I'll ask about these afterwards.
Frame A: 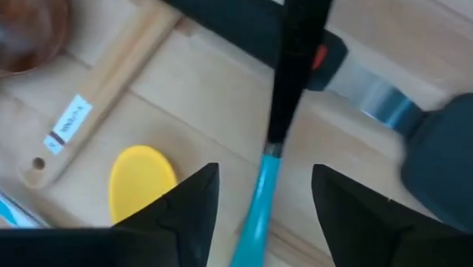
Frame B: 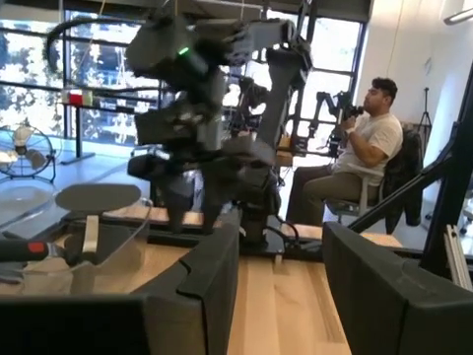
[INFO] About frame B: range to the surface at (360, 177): 2185 mm
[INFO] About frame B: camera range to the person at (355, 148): 2048 mm
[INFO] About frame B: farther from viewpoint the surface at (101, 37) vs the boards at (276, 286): the surface at (101, 37)
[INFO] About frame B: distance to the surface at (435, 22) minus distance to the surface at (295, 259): 2818 mm
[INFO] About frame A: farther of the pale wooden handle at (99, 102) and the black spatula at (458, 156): the pale wooden handle
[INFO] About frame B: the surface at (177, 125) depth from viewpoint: 333 mm
